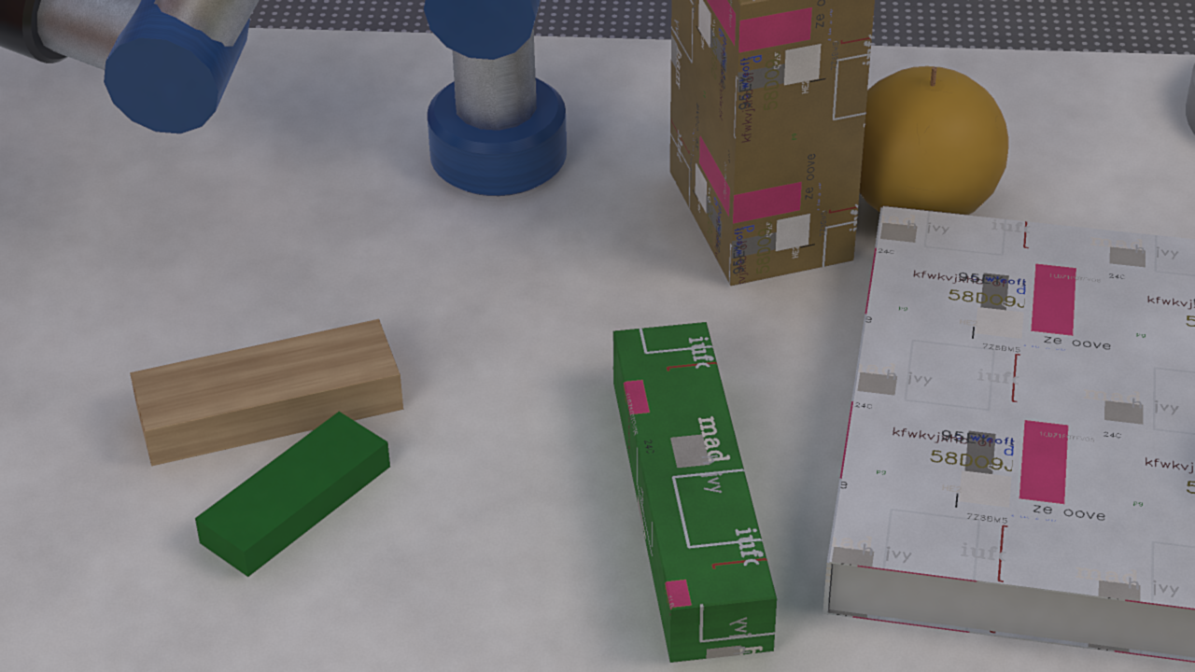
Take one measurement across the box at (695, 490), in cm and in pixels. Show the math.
True size ~ 4.8 cm
Edge pixels: (638, 502), (746, 480)
Size in pixels = sqrt((746 - 638)**2 + (502 - 480)**2) = 110 px
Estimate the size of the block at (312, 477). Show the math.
True size ~ 9.2 cm
Edge pixels: (214, 553), (371, 432)
Size in pixels = sqrt((371 - 214)**2 + (553 - 432)**2) = 198 px
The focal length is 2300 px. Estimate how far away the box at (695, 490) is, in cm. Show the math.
Distance from the camera = focal length * true size / size in pixels = 2300 * 4.8 / 110 = 100.4 cm
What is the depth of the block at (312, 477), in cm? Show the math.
Distance from the camera = focal length * true size / size in pixels = 2300 * 9.2 / 198 = 106.9 cm
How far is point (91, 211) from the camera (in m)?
1.214
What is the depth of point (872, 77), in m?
1.296
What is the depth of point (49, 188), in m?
1.230
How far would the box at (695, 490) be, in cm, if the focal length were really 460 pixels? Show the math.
Distance from the camera = focal length * true size / size in pixels = 460 * 4.8 / 110 = 20.1 cm
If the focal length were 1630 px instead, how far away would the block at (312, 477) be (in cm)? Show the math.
Distance from the camera = focal length * true size / size in pixels = 1630 * 9.2 / 198 = 75.7 cm
